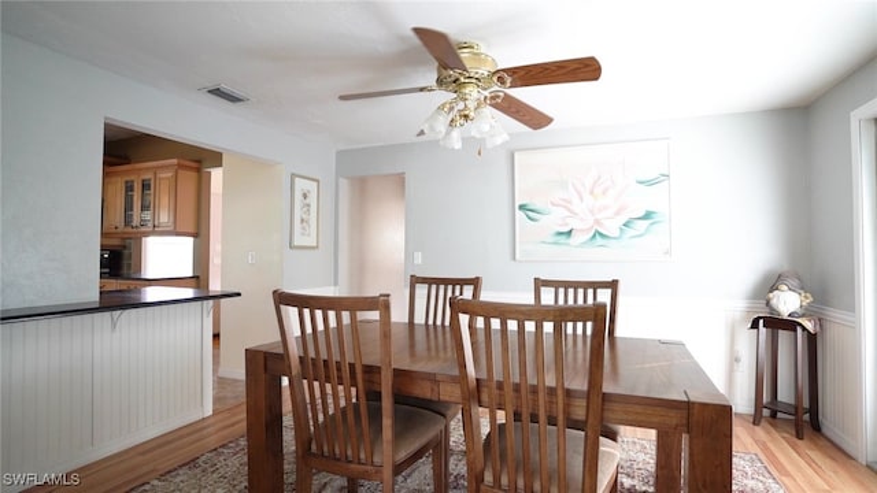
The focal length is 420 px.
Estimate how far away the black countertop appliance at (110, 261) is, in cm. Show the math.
Edge pixels: (111, 249), (111, 276)
Actual size ≈ 34.0 cm
Size in the image = 276 − 249 = 27 px
Distance from the camera = focal length × actual size ÷ size in the image = 420 × 34.0 ÷ 27 = 528.9 cm
